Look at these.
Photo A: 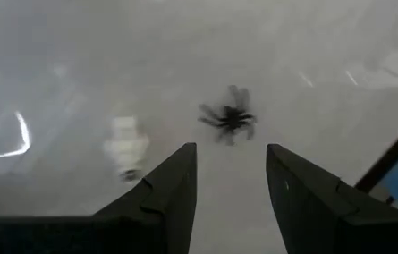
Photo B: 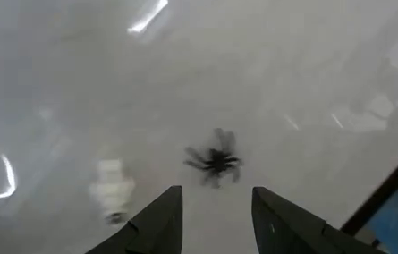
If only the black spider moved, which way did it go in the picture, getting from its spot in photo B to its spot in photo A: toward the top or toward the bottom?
Toward the top
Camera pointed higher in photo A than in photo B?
No
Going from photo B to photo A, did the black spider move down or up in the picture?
Up
